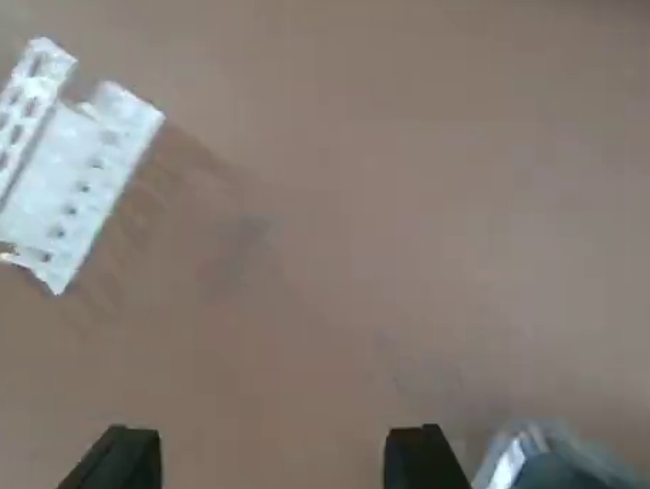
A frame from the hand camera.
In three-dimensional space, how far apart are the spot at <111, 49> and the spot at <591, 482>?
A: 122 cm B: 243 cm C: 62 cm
C
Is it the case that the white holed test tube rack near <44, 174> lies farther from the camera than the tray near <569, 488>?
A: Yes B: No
A
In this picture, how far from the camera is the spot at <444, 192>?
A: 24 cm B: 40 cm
B
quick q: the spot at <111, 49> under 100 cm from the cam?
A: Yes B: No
A
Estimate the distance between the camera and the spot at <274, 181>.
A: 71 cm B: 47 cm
B
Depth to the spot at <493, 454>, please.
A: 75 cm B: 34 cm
B
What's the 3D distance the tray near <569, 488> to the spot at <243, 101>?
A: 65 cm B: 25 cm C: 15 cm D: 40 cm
D
